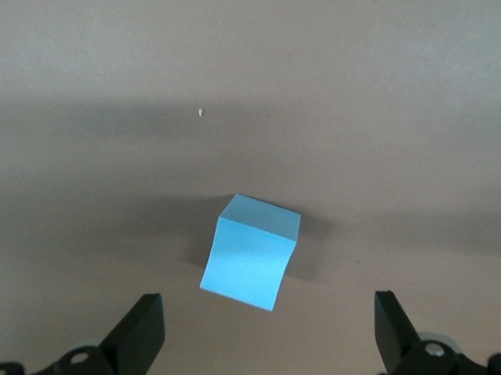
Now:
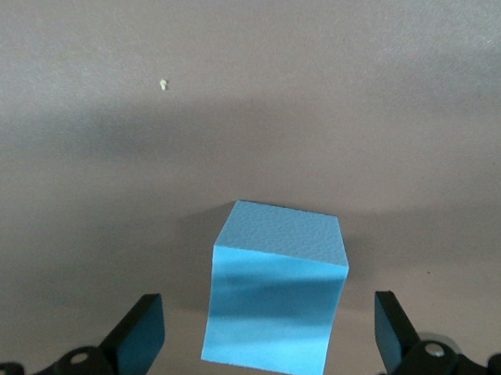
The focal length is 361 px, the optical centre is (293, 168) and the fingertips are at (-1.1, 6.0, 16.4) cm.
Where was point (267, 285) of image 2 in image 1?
[245, 245]
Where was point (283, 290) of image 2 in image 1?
[255, 251]
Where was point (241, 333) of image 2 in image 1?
[225, 274]
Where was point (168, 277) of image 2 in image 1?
[177, 242]
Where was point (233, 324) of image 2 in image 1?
[222, 267]
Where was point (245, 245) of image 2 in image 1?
[237, 220]
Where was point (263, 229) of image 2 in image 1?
[250, 213]
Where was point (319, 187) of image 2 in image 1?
[293, 193]
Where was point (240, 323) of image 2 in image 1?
[226, 267]
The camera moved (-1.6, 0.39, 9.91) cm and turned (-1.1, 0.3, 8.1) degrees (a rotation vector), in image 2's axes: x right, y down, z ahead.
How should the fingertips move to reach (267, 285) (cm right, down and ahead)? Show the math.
Same point in image 1: (245, 245)
Lens distortion: small
Without the rotation = (245, 245) rotated by (1.1, -0.3, -8.1) degrees = (254, 244)
Disparity in y = 244 − 285 = -41 px
Pixels from centre = 244 − 168 = 76 px
Depth = (focal length × move down − pixels from centre × move ahead) ÷ disparity = (361 × 0.39 − 76 × 9.91) ÷ (-41) = (140.79 − 753.16) ÷ (-41) = -612.37 ÷ (-41) = 14.9 cm
Right of the camera = (x − centre x) × depth ÷ focal length = (267 − 293) × 14.9 ÷ 361 = -1.1 cm
Down from the camera = (y − centre y) × depth ÷ focal length = (285 − 168) × 14.9 ÷ 361 = 4.8 cm
From the fingertips = (right, down, depth) − fingertips = (-1.1, 4.8, 14.9) − (-1.1, 6.0, 16.4) = (0.0, -1.2, -1.5) cm
Between the fingers? maybe
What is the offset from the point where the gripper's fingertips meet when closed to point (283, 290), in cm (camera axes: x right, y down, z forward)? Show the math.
Same point in image 1: (255, 251)
Lens distortion: small
Without the rotation = (255, 251) rotated by (1.1, -0.3, -8.1) degrees = (265, 248)
Disparity in y = 248 − 290 = -42 px
Pixels from centre = 248 − 168 = 80 px
Depth = (focal length × move down − pixels from centre × move ahead) ÷ disparity = (361 × 0.39 − 80 × 9.91) ÷ (-42) = (140.79 − 792.8) ÷ (-42) = -652.01 ÷ (-42) = 15.5 cm
Right of the camera = (x − centre x) × depth ÷ focal length = (283 − 293) × 15.5 ÷ 361 = -0.4 cm
Down from the camera = (y − centre y) × depth ÷ focal length = (290 − 168) × 15.5 ÷ 361 = 5.2 cm
From the fingertips = (right, down, depth) − fingertips = (-0.4, 5.2, 15.5) − (-1.1, 6.0, 16.4) = (0.7, -0.8, -0.9) cm
Between the fingers? yes
